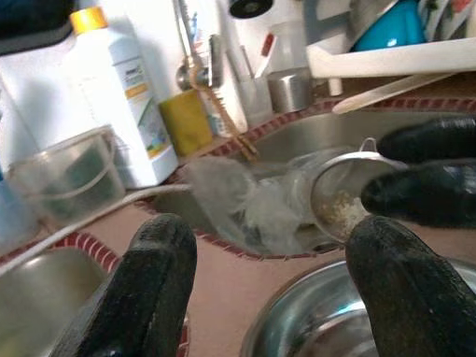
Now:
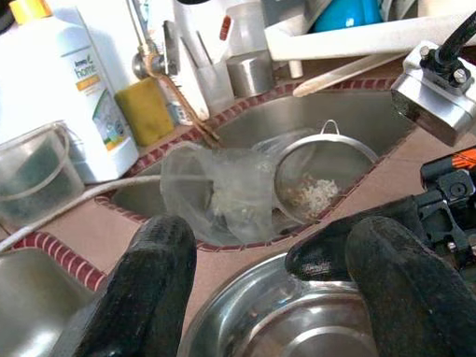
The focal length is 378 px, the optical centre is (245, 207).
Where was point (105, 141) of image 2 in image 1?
[148, 148]
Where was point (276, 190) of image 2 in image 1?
[312, 205]
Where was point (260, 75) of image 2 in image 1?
[300, 91]
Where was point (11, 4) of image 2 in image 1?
[72, 15]
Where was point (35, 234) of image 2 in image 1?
[77, 234]
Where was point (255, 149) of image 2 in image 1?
[291, 163]
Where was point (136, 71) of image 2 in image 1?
[180, 83]
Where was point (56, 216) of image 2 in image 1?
[97, 218]
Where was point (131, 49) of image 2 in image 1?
[176, 61]
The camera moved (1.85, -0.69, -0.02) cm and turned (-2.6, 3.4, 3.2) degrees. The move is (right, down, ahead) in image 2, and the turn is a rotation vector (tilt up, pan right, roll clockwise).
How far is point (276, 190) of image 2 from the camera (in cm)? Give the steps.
Match in image 1: (312, 205)
Lens distortion: small
With the camera's turn undone = (312, 205) rotated by (2.6, -3.4, -3.2) degrees = (288, 185)
Shift in x = 288 - 276 = 12 px
Pixels from centre = 288 - 245 = 43 px
Depth = (focal length × move right - pixels from centre × move ahead) / shift = (378 × 1.85 - 43 × (-0.02)) / 12 = (699.3 - (-0.86)) / 12 = 700.16 / 12 = 58.3 cm
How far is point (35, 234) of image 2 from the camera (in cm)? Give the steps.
Match in image 1: (77, 234)
Lens distortion: small
With the camera's turn undone = (77, 234) rotated by (2.6, -3.4, -3.2) degrees = (51, 228)
Shift in x = 51 - 35 = 16 px
Pixels from centre = 51 - 245 = -194 px
Depth = (focal length × move right - pixels from centre × move ahead) / shift = (378 × 1.85 - (-194) × (-0.02)) / 16 = (699.3 - 3.88) / 16 = 695.42 / 16 = 43.5 cm
